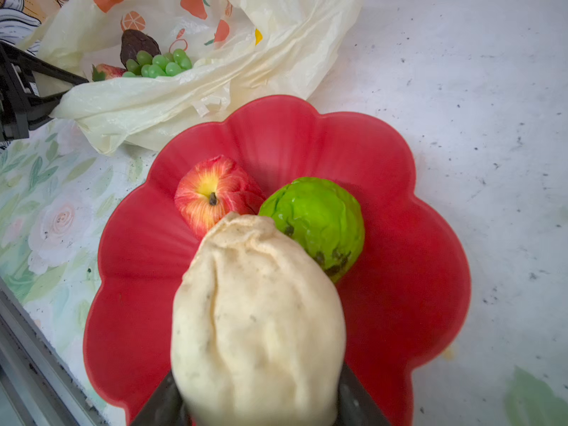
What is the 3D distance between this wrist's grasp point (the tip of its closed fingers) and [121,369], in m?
0.128

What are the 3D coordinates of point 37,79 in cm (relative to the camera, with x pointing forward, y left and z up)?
(24.5, 27.3, 13.9)

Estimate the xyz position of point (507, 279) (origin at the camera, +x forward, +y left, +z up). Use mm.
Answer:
(166, -141, -40)

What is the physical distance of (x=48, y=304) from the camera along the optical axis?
9.37 inches

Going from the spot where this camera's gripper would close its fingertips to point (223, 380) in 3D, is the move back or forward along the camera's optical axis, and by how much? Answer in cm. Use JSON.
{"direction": "back", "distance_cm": 2.8}

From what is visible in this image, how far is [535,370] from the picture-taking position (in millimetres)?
144

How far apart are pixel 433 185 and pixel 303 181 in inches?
4.63

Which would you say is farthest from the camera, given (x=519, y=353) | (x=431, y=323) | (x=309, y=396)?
(x=519, y=353)

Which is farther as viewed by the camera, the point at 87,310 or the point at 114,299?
the point at 87,310

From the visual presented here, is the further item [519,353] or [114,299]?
[114,299]

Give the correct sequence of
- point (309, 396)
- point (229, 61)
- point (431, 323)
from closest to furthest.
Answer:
point (309, 396)
point (431, 323)
point (229, 61)

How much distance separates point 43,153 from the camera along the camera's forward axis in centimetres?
37.1

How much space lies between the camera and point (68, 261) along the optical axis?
25.8 cm

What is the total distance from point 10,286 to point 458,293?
0.455 meters

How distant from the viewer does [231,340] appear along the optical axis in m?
0.067

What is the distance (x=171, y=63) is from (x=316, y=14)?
0.187 metres

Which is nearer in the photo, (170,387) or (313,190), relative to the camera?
(170,387)

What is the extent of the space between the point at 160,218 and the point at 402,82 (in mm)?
266

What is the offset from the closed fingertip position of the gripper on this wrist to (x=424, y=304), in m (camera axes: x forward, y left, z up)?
(0.042, -0.084, 0.010)

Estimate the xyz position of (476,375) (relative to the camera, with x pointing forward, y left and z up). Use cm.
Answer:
(14.7, -11.2, -8.9)

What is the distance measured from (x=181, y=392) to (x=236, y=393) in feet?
0.057

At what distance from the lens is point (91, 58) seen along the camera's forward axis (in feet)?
1.005

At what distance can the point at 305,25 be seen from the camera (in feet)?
0.651

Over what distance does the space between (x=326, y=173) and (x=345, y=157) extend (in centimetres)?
1.9

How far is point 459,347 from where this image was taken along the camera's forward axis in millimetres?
155

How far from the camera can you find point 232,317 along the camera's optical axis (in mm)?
70

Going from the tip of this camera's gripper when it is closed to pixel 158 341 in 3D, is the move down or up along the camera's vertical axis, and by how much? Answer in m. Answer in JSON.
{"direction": "down", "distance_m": 0.040}
